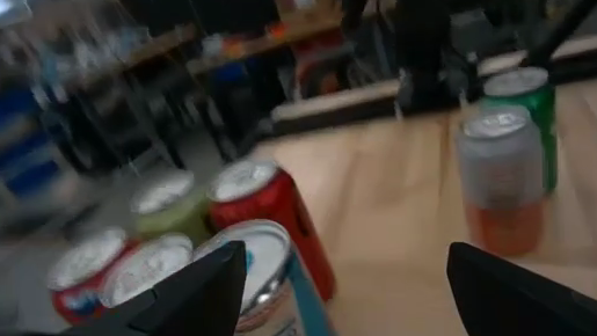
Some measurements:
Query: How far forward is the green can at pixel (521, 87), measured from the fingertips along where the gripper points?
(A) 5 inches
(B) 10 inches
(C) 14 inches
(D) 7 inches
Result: B
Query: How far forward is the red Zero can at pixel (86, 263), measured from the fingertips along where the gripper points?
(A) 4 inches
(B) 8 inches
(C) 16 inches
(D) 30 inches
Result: A
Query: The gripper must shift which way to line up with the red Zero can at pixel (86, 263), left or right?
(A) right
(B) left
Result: B
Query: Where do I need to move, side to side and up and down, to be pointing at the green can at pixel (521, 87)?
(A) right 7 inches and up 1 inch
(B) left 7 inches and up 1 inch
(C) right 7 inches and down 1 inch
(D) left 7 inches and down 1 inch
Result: A
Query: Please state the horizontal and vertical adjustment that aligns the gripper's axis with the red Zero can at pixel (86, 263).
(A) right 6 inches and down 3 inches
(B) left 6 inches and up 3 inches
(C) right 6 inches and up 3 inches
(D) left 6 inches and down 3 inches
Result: D
